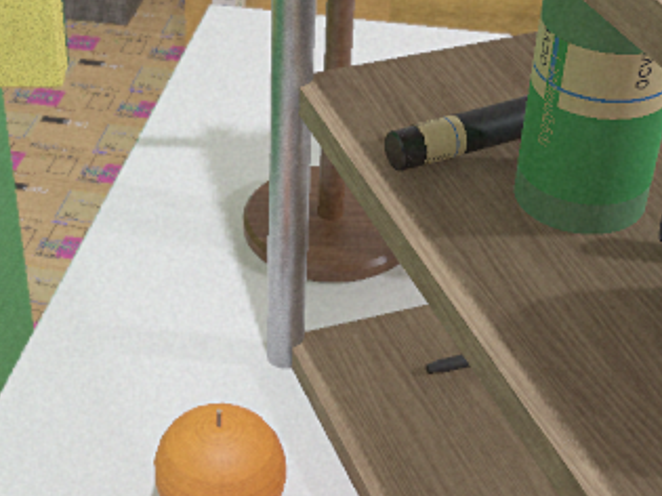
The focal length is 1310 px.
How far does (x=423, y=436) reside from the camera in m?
0.69

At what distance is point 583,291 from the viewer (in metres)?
0.52

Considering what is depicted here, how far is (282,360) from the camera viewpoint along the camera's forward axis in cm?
74.6

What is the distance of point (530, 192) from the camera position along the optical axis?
55.5 centimetres

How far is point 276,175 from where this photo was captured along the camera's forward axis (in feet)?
2.19

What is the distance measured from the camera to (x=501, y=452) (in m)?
0.69

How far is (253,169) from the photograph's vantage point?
0.90 m

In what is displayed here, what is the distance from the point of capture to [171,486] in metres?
0.62
